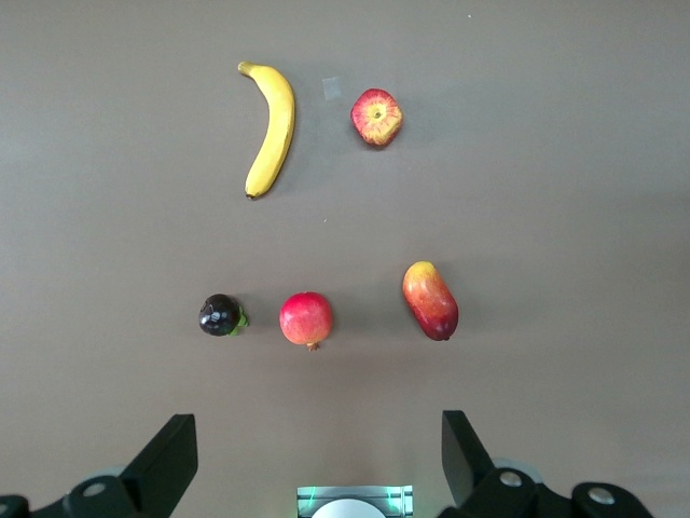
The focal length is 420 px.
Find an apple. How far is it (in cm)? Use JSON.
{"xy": [374, 113], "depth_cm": 55.4}
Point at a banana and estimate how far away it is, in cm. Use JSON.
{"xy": [272, 83], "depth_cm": 57.8}
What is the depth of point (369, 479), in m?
0.701
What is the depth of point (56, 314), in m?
0.673
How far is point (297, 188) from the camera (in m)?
0.627
